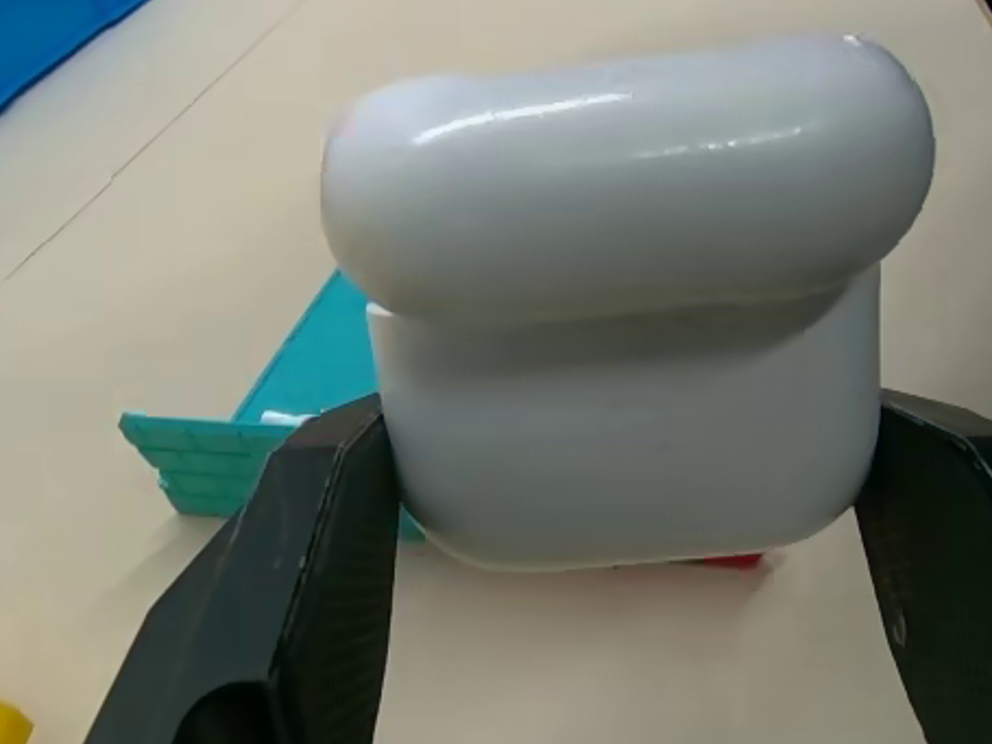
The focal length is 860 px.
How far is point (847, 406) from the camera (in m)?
0.081
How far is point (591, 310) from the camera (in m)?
0.074
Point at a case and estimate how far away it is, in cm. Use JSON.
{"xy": [628, 315], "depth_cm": 7.7}
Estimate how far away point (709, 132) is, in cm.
6.9
